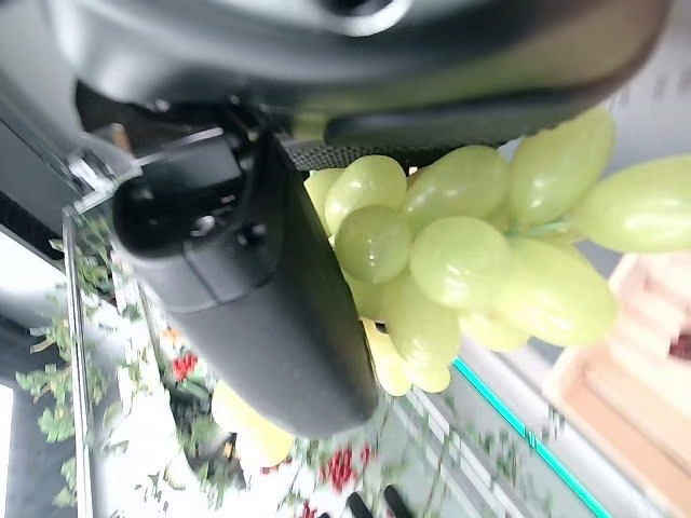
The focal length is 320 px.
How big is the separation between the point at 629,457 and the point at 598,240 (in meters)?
0.575

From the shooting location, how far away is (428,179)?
0.327 feet

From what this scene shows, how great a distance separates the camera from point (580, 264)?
91 mm

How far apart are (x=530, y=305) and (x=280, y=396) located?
7.1 centimetres

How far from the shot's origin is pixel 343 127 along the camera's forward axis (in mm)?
74

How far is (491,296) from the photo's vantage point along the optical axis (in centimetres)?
8.5

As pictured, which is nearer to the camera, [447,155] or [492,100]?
[492,100]

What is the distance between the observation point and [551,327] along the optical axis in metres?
0.087

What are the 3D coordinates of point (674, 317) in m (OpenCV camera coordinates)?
(0.408, 0.066, 0.398)

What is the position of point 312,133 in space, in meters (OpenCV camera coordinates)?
(-0.008, -0.032, 0.079)

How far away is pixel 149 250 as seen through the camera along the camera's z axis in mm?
56

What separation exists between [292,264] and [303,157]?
49mm

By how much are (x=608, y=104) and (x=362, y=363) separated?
0.400 meters

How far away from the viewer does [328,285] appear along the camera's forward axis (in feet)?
0.256

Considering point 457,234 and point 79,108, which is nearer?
point 79,108

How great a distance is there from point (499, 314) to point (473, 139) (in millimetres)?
52

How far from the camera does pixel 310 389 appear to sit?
8.5 cm

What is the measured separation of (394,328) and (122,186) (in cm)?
7.9

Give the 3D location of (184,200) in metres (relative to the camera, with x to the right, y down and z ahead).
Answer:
(-0.030, -0.012, 0.061)

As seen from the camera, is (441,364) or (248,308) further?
(441,364)

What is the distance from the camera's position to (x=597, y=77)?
0.214 feet
